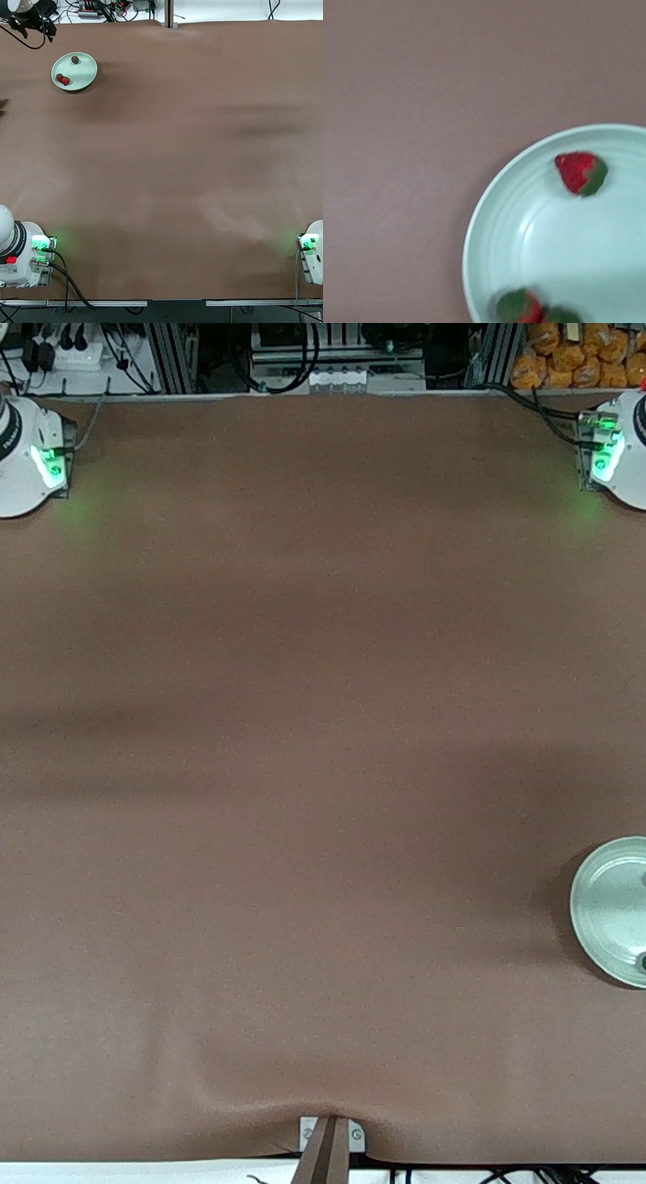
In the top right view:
- The single strawberry at column 581, row 172 — how wide is it in reality, in centimeters? Digits only.
= 3
